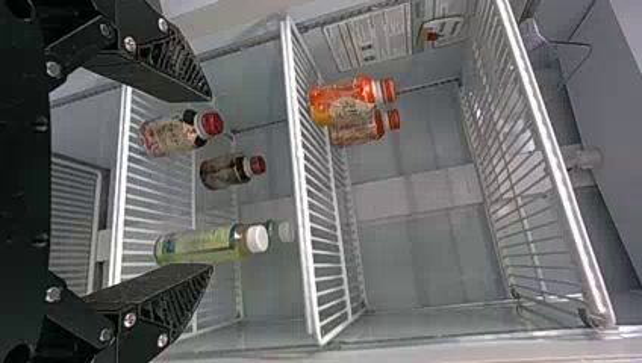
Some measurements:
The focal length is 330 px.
Between point (149, 218) and point (134, 339), which is further from where the shot was taken?
=> point (149, 218)
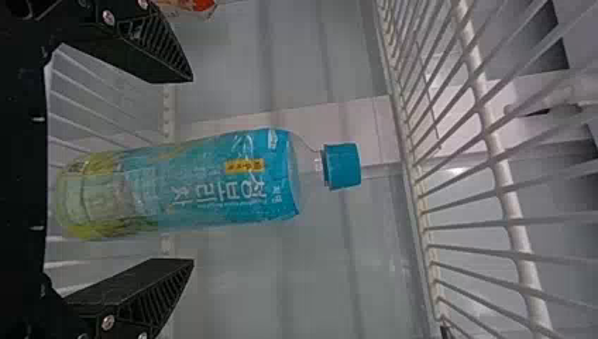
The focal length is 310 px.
Between point (267, 300) and point (271, 132), which is further from where the shot was taken?
=> point (267, 300)
